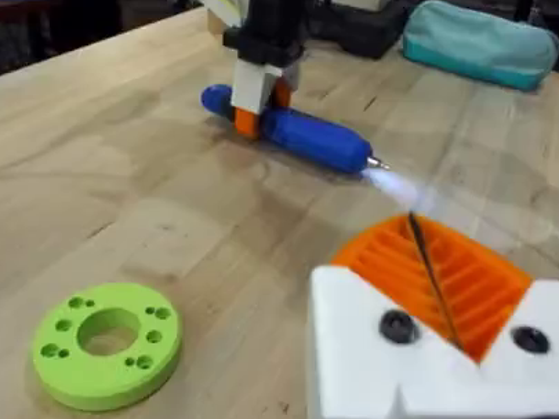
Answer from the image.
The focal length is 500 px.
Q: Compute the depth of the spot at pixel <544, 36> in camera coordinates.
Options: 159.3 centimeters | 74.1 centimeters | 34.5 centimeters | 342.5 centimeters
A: 74.1 centimeters
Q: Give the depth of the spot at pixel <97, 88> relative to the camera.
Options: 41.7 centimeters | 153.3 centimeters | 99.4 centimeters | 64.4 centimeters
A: 64.4 centimeters
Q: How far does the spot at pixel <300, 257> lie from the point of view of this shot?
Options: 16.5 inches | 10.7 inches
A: 16.5 inches
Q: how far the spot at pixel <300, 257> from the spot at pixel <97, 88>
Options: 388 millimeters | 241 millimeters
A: 388 millimeters
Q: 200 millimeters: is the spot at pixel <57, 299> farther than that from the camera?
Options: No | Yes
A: Yes
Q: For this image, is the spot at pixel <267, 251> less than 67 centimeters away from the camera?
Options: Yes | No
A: Yes
